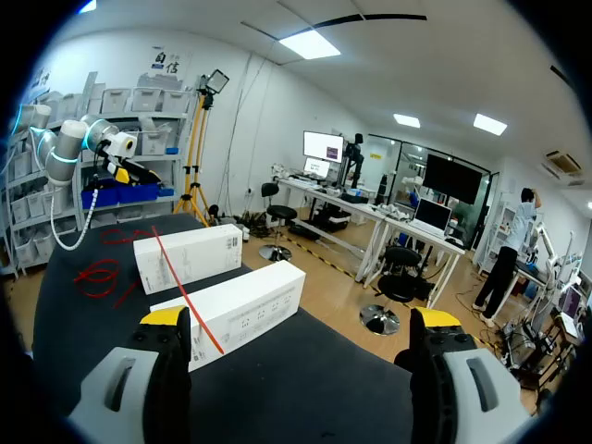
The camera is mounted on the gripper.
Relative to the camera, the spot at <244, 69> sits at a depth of two hundred six centimetres.
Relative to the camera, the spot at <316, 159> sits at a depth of two hundred fifty-six centimetres.
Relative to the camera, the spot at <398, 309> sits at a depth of one hundred fifty-eight centimetres.
